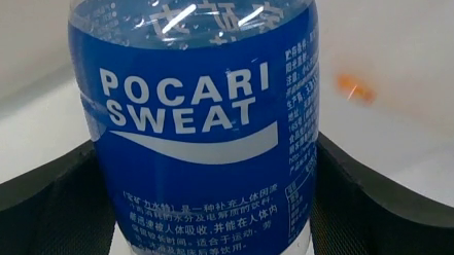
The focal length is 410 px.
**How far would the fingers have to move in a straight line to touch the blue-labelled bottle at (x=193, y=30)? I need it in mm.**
78

